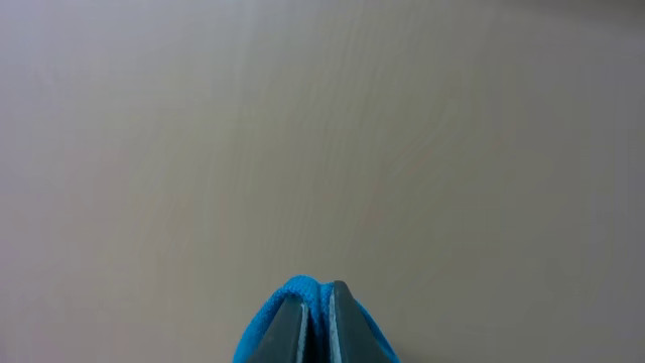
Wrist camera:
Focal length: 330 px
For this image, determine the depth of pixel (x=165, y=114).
About 27.0 centimeters.
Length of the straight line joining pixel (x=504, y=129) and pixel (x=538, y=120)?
About 2.5 centimeters.
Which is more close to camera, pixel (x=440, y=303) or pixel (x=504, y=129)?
Pixel (x=504, y=129).
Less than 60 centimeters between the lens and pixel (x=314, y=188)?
Yes.
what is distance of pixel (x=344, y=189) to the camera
About 27.2 centimeters.
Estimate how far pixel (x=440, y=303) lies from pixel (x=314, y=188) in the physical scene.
About 15.2 centimeters.
